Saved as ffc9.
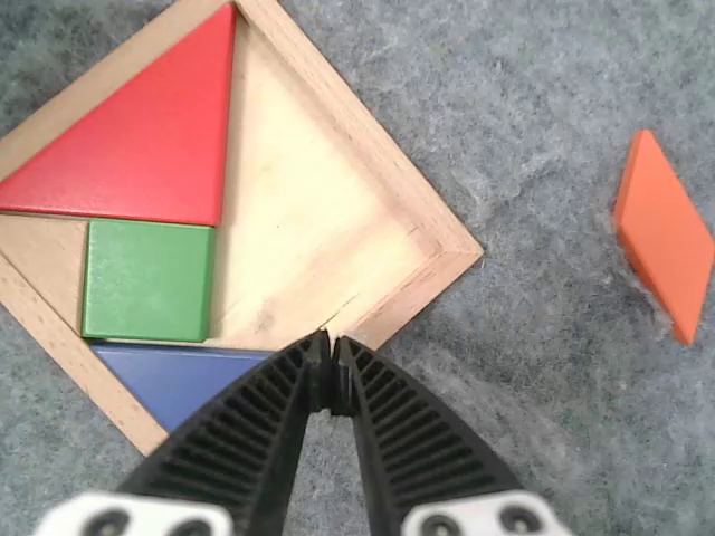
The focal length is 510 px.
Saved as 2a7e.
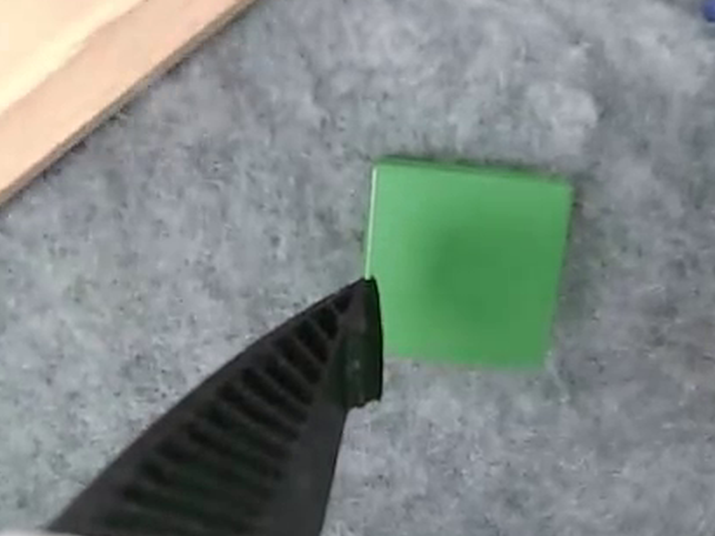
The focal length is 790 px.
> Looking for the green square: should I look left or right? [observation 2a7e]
right
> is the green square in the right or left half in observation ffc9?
left
